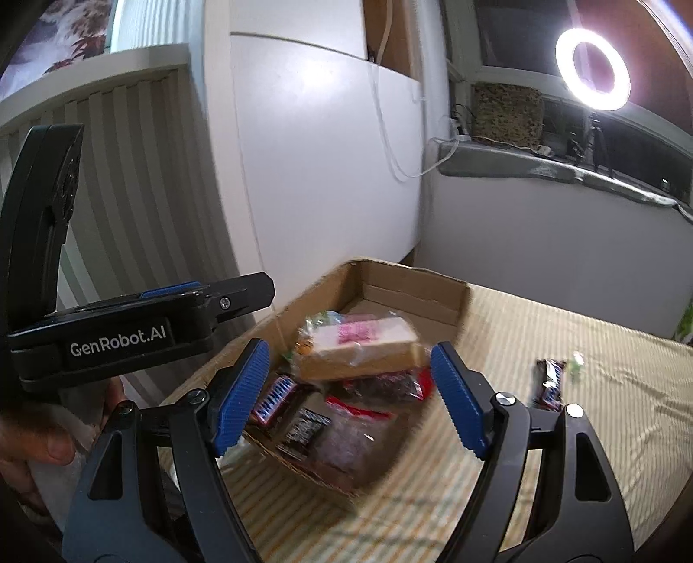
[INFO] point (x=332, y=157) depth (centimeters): 39.9
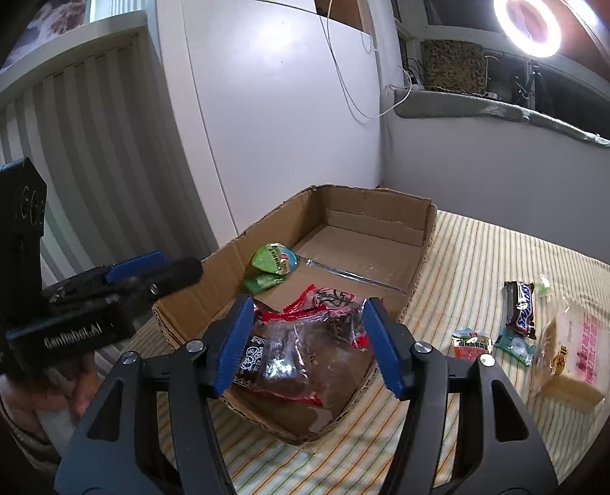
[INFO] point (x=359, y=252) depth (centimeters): 26.3
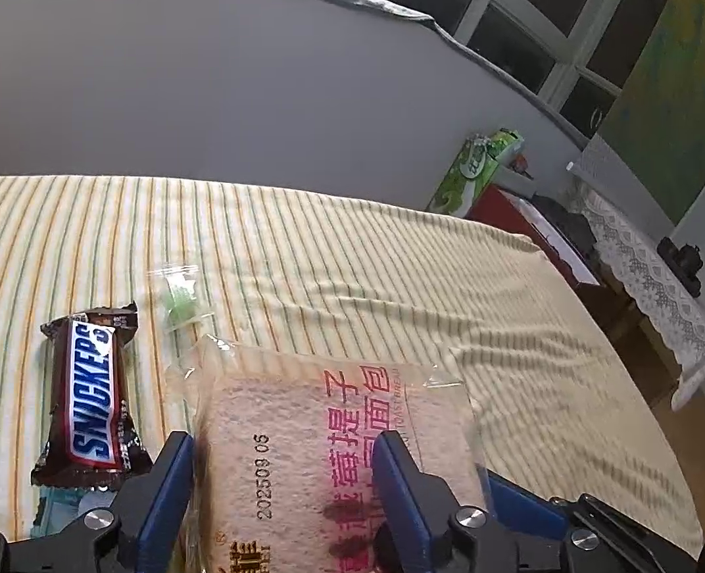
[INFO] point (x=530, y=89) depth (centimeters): 173.7
